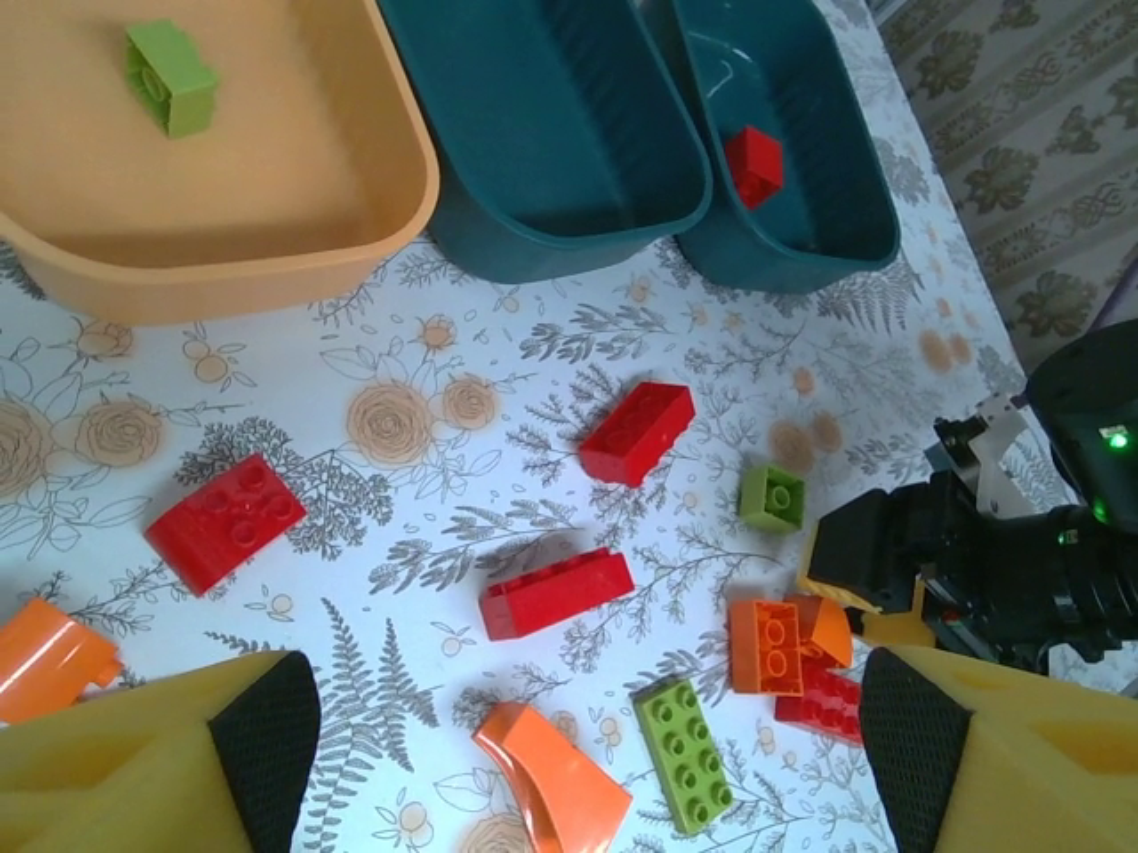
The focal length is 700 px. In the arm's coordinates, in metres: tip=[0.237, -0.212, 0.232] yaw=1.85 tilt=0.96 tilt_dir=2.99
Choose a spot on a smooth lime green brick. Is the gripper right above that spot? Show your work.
Smooth lime green brick: pixel (171, 80)
Going straight down, the gripper lands at: (301, 703)
Gap right in the image ≈ -0.089 m
Gap up in the image ≈ 0.236 m
Image right, in the arm's axes = (cos(yaw), sin(yaw)) = (cos(1.85), sin(1.85)) = (-0.276, 0.961)
Image up, in the arm's axes = (-sin(yaw), cos(yaw)) = (-0.961, -0.276)
Move = gap right · image right + gap up · image up = -0.089 · (-0.276, 0.961) + 0.236 · (-0.961, -0.276) = (-0.202, -0.151) m
Goal = tip + move = (0.237, -0.212) + (-0.202, -0.151) = (0.035, -0.363) m
Length of the move = √((-0.202)² + (-0.151)²) = 0.252 m
Lined up (within 0.02 m)? 0.252 ≥ 0.02, so no
